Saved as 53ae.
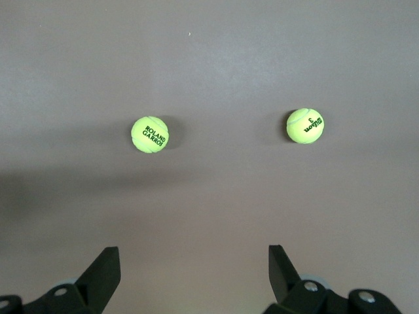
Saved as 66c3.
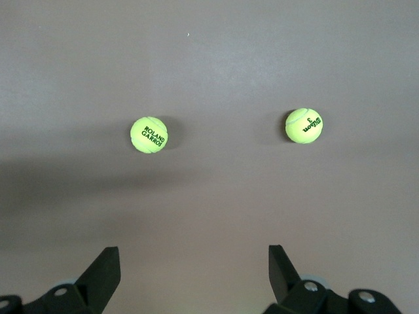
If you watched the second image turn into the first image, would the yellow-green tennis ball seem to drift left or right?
left
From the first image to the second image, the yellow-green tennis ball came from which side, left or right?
left
